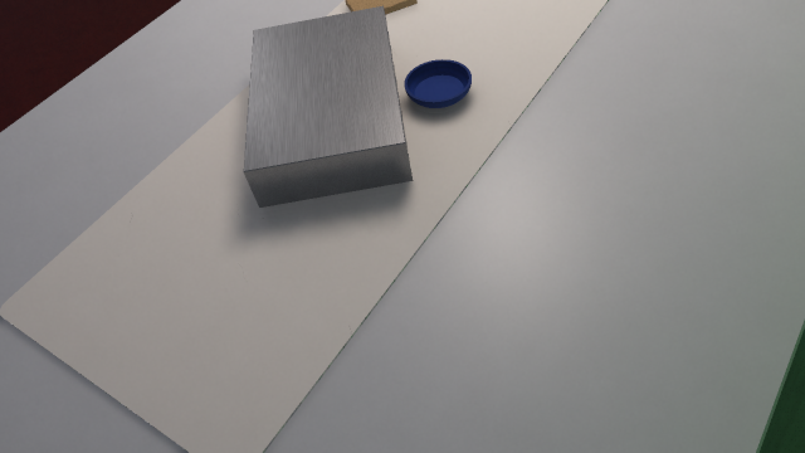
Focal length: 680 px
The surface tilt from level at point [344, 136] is 0°.
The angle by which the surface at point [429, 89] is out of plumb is 90°.
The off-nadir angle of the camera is 41°.
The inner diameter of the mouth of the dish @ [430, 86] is 6 cm.
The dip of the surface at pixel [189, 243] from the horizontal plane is 0°.
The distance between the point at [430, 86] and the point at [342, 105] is 12 cm.
